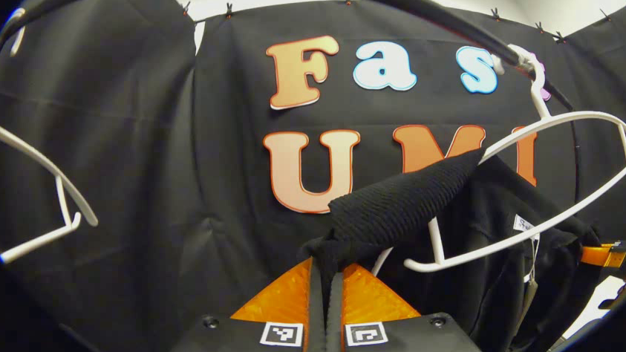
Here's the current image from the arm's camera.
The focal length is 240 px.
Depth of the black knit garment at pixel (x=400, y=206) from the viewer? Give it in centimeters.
13.3 centimeters
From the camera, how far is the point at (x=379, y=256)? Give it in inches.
5.9 inches
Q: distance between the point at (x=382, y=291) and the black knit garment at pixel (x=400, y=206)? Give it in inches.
2.3 inches
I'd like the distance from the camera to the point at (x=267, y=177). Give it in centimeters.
82.2 centimeters
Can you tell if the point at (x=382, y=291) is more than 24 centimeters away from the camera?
no
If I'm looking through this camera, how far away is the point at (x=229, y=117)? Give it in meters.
0.854 meters
